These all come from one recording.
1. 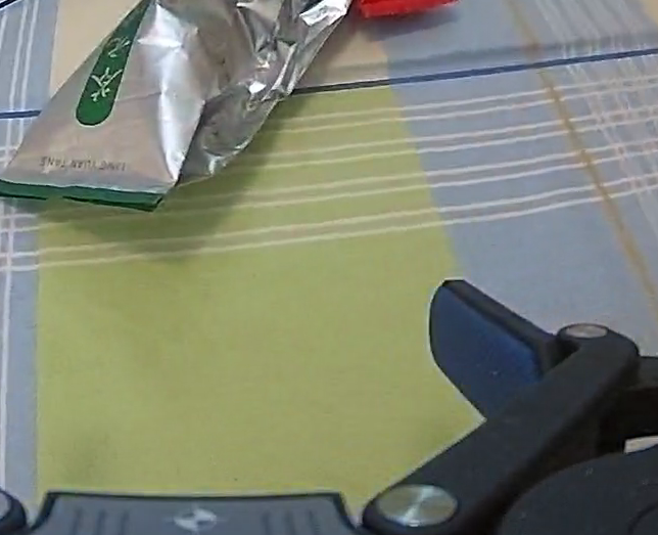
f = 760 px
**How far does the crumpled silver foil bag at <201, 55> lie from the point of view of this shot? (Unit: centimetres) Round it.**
26 centimeters

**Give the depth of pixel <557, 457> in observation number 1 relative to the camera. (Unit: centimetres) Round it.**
8 centimeters

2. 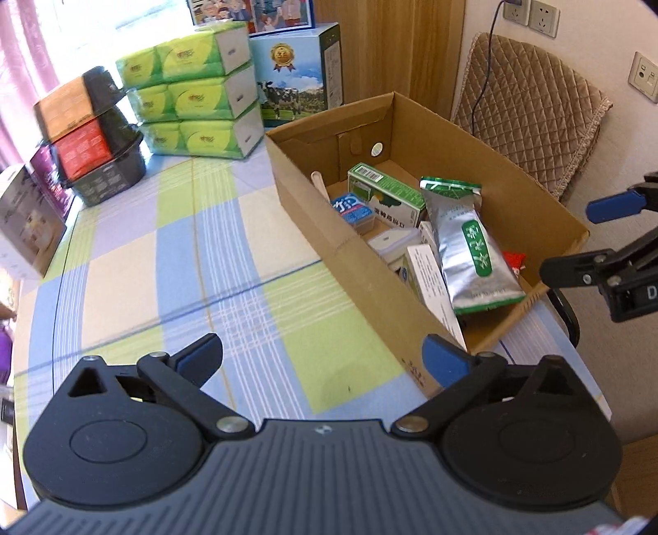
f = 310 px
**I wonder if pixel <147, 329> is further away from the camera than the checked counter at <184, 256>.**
nope

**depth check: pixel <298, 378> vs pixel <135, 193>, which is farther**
pixel <135, 193>

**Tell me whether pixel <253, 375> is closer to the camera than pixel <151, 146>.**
yep

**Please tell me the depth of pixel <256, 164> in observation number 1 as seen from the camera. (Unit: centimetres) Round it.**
29 centimeters

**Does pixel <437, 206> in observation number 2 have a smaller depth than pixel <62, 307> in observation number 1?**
nope

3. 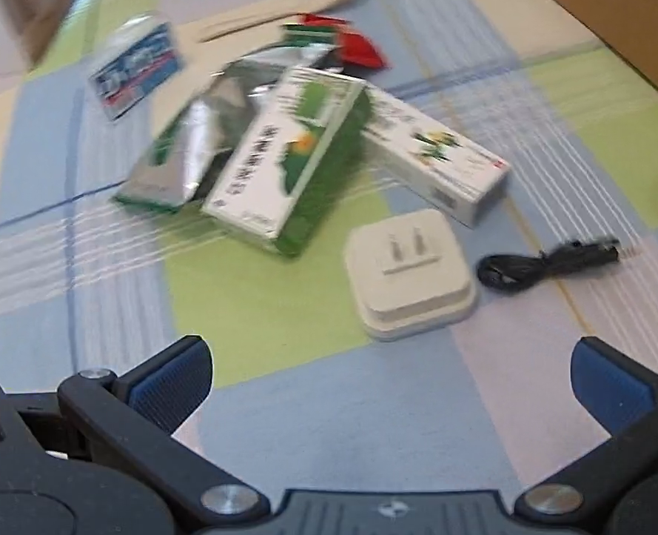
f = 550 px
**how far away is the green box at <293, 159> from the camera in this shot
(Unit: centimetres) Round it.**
32 centimeters

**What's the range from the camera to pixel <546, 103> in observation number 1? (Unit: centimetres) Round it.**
31 centimeters

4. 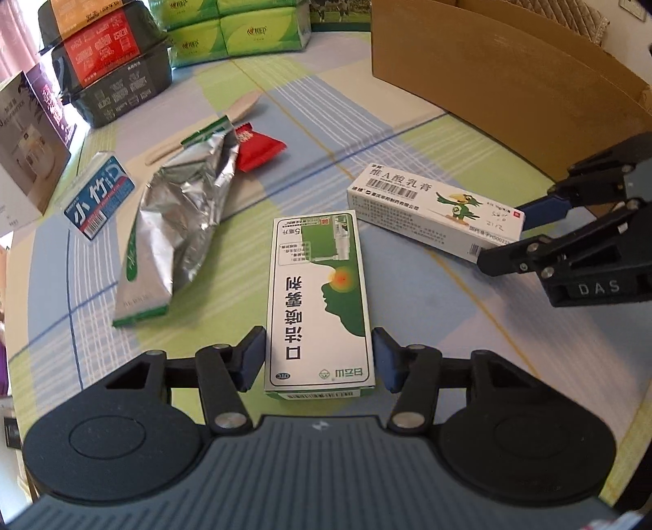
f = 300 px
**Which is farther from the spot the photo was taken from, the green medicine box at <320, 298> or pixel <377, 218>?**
pixel <377, 218>

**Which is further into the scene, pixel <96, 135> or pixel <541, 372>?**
pixel <96, 135>

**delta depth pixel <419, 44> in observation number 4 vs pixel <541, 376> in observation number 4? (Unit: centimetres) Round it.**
11 centimeters

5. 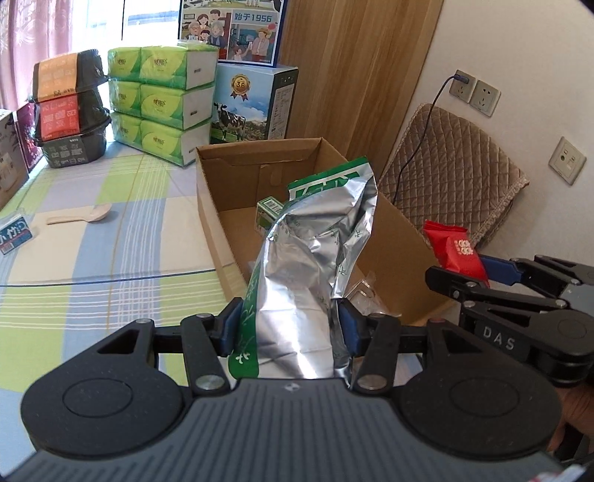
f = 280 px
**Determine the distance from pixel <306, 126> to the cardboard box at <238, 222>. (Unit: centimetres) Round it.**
46 centimeters

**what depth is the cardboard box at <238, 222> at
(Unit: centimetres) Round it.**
45 centimeters

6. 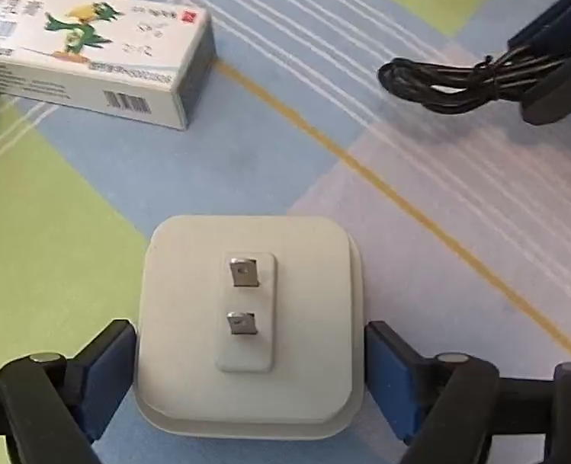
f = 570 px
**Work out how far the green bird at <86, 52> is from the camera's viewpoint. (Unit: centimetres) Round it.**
19 centimeters

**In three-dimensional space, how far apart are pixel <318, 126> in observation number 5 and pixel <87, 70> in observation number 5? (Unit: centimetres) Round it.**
65 centimeters

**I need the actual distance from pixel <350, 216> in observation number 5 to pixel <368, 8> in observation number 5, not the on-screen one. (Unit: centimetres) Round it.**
73 centimeters

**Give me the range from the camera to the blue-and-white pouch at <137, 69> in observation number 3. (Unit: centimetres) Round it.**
39 centimeters

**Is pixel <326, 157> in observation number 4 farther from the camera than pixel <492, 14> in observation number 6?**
yep

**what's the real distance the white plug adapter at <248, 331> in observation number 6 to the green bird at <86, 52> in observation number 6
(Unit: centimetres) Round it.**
12 centimeters

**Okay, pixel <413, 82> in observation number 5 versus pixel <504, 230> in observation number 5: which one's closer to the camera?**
pixel <504, 230> in observation number 5

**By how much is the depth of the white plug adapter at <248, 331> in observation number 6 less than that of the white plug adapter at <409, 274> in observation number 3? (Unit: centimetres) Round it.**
15 centimeters

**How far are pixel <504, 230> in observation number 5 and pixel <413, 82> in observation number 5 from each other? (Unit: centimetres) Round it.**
55 centimeters

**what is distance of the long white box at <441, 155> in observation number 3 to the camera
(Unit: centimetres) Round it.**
33 centimeters

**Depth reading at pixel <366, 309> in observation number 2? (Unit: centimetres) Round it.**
32 centimeters

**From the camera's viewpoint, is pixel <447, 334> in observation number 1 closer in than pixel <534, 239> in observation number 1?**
yep

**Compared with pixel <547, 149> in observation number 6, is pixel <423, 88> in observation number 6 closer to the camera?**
yep

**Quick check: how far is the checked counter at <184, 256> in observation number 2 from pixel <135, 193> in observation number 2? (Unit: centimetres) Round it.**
24 centimeters

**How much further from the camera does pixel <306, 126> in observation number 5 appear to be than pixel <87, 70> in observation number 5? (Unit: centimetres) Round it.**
41 centimeters

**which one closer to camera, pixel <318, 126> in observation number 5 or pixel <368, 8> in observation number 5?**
pixel <368, 8> in observation number 5

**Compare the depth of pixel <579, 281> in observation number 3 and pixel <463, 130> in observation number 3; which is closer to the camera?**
pixel <579, 281> in observation number 3

